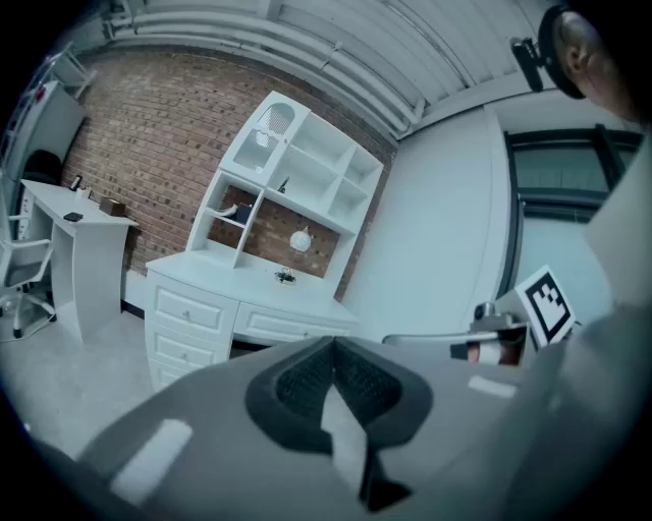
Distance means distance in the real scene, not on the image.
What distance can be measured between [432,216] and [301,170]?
1.02m

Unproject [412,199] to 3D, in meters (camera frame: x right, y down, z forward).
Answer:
(0.687, -0.510, 1.145)

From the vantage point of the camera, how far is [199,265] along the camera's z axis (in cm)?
60.5

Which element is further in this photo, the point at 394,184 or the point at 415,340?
the point at 394,184

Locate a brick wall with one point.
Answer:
(154, 133)

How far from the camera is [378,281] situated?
3.914 ft

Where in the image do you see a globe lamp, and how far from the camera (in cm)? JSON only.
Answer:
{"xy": [301, 241], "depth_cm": 93.4}

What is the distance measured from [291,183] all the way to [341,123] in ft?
2.88

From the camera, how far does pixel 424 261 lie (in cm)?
90.9

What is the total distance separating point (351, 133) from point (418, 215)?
3.447ft

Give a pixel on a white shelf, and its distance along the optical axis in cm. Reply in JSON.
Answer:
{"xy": [307, 174], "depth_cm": 109.7}

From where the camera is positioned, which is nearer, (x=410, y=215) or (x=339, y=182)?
(x=339, y=182)

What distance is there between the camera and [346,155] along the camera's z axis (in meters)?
1.01

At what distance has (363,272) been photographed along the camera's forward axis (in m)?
1.39

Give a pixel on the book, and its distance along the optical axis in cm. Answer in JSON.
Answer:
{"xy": [241, 213], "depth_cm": 81.0}

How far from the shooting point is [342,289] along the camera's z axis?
1493mm

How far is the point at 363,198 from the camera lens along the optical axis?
1164 mm

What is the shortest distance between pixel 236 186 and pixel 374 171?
1.07 m

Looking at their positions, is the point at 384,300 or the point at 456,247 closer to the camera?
the point at 456,247

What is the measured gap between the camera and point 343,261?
1152mm

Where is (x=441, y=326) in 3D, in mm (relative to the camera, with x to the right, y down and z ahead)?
(604, 355, 685)
